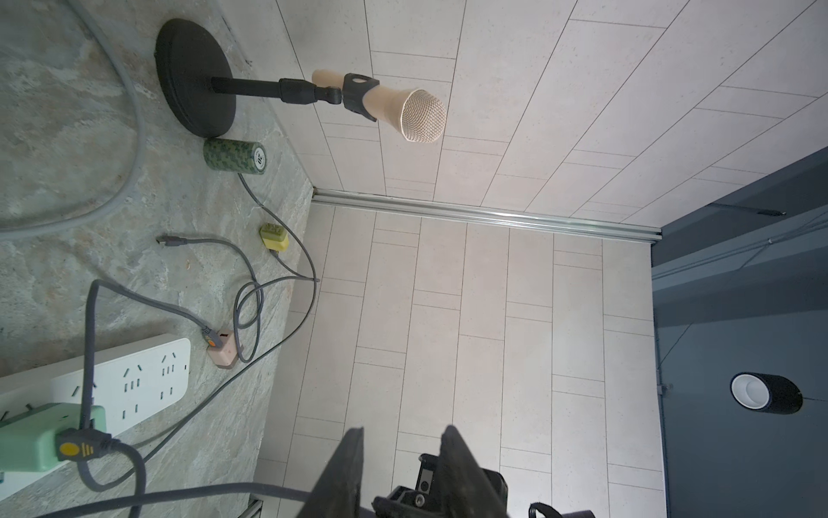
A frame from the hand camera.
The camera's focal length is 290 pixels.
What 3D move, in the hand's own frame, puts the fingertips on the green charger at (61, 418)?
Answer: 0.230 meters to the left, 0.081 meters down and 0.069 meters forward
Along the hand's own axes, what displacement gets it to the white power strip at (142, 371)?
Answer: 0.260 meters to the left, 0.125 meters down and 0.154 meters forward
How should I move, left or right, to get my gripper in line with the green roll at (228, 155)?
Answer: left
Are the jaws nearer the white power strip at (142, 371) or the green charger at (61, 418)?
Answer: the green charger
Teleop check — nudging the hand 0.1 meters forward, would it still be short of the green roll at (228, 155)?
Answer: yes
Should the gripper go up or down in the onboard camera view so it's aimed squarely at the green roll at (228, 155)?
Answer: up
